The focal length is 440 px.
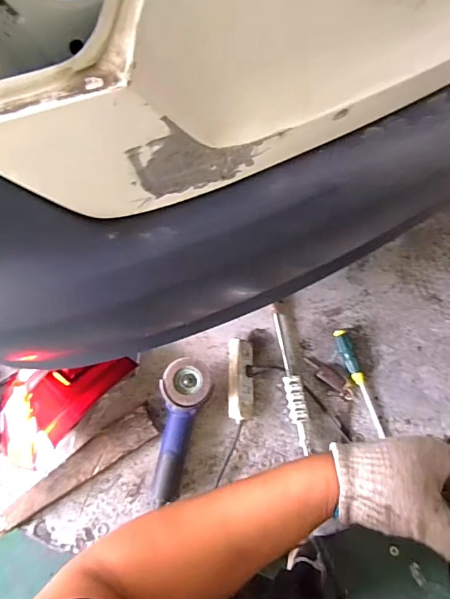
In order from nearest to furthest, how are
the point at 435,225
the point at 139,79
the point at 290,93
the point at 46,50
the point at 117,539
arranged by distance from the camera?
1. the point at 139,79
2. the point at 46,50
3. the point at 117,539
4. the point at 290,93
5. the point at 435,225

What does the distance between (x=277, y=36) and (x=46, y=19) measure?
17.8 cm

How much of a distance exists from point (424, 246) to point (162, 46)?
97.6cm

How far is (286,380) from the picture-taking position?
95.4 centimetres

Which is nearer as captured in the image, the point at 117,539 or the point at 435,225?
the point at 117,539

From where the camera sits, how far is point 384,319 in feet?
3.421

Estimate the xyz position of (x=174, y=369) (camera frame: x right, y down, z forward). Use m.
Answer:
(-0.105, 0.145, 0.892)

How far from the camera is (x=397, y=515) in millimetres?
340

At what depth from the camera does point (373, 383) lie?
0.986 m

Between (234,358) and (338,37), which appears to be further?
(234,358)

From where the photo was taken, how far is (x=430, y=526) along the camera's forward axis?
1.090 ft

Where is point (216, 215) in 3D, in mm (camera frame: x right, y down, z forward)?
(-9, -84, 436)

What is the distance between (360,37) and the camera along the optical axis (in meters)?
0.392

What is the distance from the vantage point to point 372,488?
35.1 centimetres

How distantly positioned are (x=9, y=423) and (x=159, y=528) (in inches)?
26.81

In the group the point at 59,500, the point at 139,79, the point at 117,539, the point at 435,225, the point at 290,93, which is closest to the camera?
the point at 139,79

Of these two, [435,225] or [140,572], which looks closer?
[140,572]

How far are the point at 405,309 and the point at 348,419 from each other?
30.3 centimetres

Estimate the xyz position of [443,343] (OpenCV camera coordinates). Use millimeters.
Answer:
(505, 102, 1024)

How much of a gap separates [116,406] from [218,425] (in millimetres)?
232

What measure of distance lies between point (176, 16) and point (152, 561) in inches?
15.90

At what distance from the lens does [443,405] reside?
96.1 cm

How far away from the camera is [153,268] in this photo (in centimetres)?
43.7
